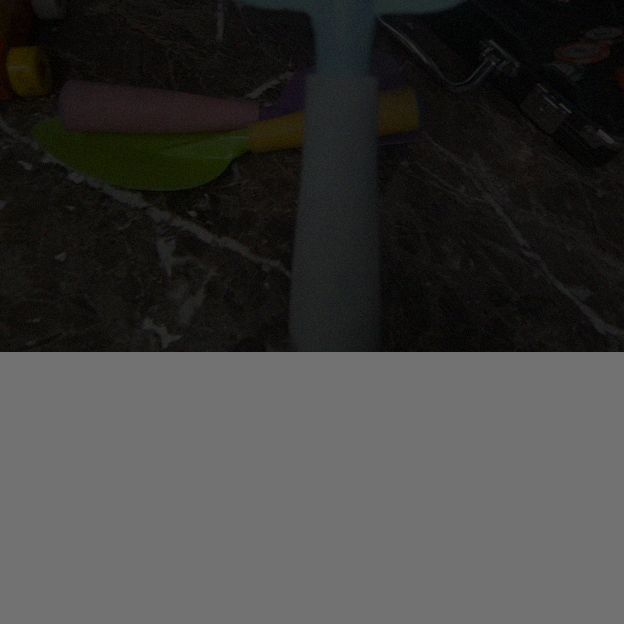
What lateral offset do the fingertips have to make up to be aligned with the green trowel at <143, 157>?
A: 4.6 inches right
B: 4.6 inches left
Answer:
B
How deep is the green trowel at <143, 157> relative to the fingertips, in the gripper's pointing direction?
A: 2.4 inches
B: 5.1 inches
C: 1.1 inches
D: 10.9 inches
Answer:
B
